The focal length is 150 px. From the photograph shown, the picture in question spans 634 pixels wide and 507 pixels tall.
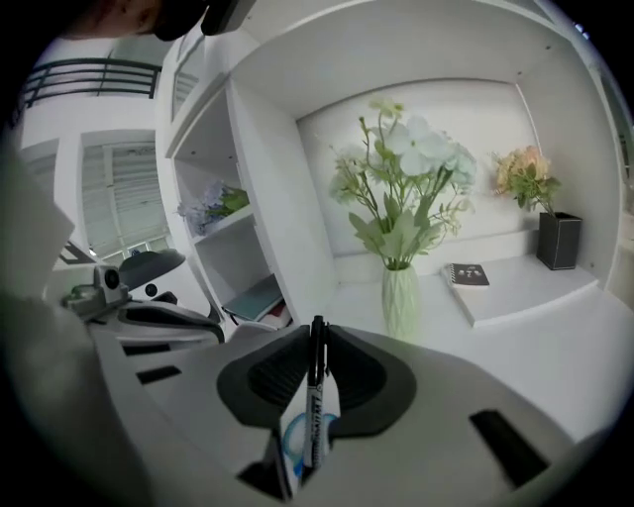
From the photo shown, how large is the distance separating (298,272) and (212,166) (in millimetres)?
443

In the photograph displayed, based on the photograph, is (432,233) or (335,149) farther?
(335,149)

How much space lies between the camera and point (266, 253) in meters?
0.224

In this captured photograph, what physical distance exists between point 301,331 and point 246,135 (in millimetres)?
277

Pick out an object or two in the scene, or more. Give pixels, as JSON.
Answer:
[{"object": "black marker pen", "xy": [313, 400]}, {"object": "black pot", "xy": [561, 240]}, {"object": "small notebook", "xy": [474, 275]}]

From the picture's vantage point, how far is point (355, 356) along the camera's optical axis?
70 mm

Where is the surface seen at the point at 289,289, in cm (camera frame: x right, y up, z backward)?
(-4.9, -6.2, -24.1)

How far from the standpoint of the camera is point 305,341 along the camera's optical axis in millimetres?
98

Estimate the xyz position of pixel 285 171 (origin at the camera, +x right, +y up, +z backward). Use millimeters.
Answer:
(-68, 163, -278)

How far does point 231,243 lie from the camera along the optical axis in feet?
1.412

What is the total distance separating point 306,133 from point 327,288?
1.440 feet

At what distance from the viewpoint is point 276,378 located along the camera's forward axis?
0.063 meters

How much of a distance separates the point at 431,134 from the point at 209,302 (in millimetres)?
987

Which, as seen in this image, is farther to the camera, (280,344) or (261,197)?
(261,197)

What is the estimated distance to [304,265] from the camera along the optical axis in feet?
0.967

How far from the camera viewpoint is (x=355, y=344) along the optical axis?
74 mm

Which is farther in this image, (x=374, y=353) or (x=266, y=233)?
(x=266, y=233)

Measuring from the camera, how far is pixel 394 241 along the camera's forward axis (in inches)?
5.57
